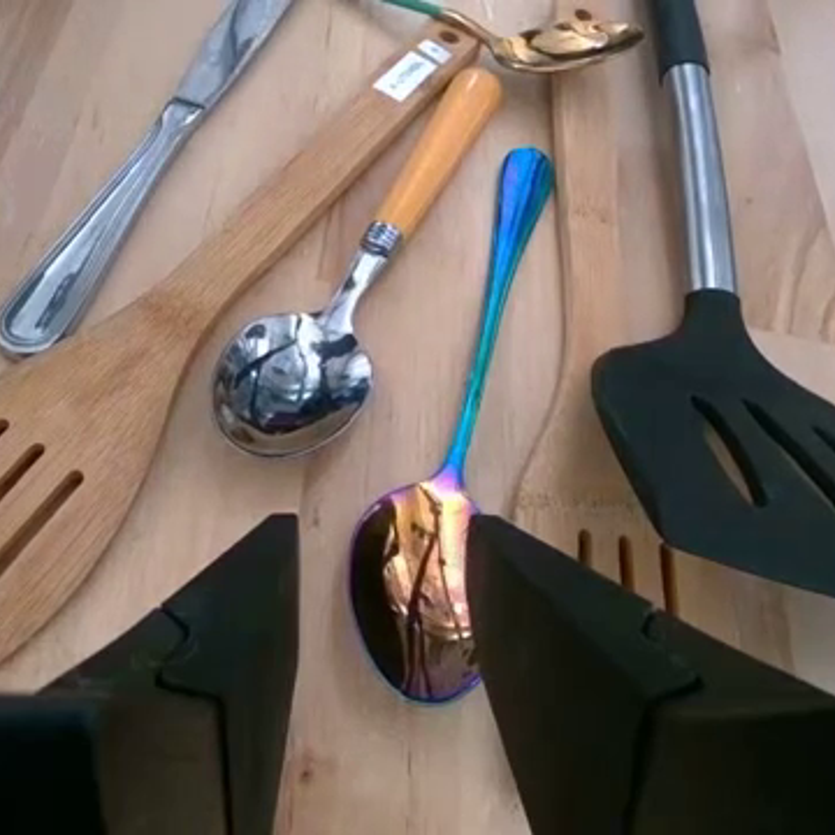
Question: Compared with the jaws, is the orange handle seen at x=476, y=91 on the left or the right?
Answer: I'd say right.

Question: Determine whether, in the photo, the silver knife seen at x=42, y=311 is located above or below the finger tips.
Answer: The silver knife seen at x=42, y=311 appears above the finger tips in the photo.

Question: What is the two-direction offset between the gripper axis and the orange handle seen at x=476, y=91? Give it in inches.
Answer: The in-plane displacement from the gripper axis to the orange handle seen at x=476, y=91 amounts to 1.8in right and 3.0in up.

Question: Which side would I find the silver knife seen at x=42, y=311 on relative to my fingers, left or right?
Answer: The answer is left.

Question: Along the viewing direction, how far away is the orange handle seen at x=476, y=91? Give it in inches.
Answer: 10.8in.

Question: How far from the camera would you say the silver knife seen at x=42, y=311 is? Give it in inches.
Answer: Roughly 8.3in from the viewpoint.

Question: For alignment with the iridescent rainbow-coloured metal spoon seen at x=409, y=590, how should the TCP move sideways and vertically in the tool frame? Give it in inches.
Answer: The offset is 0.4in right and 1.6in down.

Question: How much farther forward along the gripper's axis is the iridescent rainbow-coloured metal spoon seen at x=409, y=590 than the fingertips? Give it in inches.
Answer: The iridescent rainbow-coloured metal spoon seen at x=409, y=590 is 2.1in ahead.

